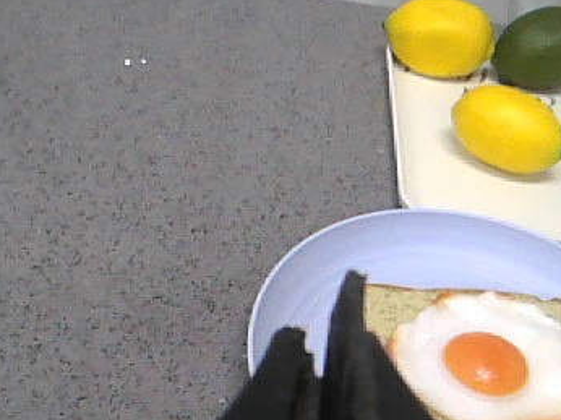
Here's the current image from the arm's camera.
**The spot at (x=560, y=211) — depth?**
525 millimeters

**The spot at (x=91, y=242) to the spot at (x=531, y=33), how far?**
387 millimeters

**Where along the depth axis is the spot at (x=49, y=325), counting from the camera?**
409 millimeters

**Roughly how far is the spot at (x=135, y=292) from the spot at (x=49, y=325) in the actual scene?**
46 millimeters

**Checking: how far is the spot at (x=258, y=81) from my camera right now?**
624 millimeters

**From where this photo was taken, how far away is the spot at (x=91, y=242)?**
460 millimeters

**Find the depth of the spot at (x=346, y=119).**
594 millimeters

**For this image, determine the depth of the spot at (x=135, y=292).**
432 millimeters

